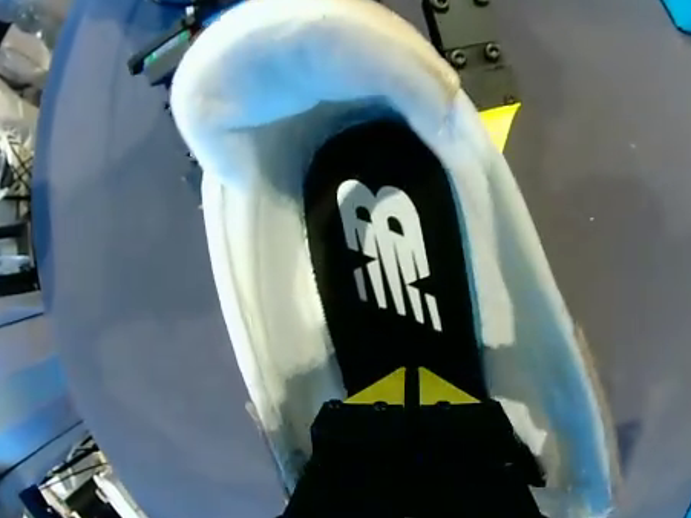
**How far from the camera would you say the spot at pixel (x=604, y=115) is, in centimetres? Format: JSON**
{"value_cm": 12.1}

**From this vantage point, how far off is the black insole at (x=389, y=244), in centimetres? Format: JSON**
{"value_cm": 11.4}

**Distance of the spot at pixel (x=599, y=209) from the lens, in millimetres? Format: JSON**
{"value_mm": 128}

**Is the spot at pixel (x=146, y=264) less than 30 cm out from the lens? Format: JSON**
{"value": true}

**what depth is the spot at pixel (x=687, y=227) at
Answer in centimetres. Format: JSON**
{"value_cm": 11.2}

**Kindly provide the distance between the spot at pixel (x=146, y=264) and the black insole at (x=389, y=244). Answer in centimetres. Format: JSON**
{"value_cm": 17.1}

